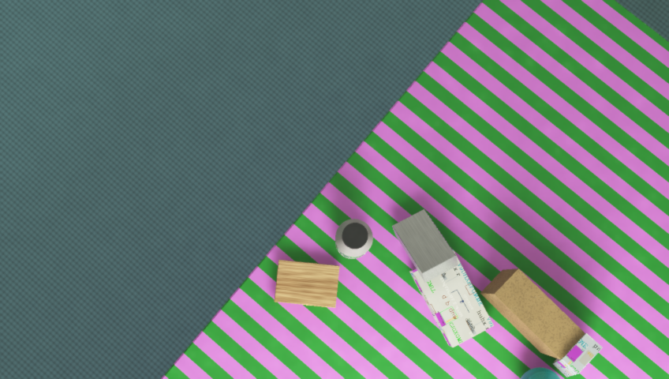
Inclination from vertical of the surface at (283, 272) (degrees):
90
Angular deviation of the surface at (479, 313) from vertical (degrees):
90
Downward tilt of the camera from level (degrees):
82
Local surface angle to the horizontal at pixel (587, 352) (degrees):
14
